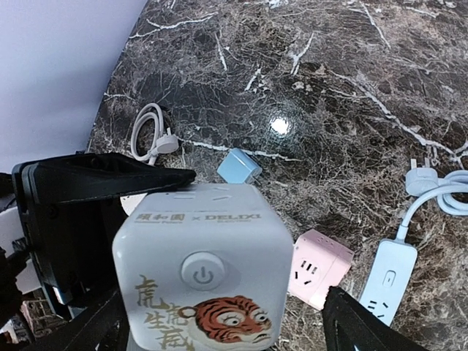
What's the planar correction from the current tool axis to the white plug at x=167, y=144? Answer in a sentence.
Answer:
The gripper should go 3.8 inches to the left and 1.4 inches down.
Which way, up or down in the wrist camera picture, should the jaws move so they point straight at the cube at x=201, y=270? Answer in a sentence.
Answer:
That's a move up.
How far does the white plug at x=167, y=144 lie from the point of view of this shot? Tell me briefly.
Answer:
Looks like 15.3 inches.
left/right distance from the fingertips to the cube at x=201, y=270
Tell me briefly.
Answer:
0.3 inches to the left, approximately.
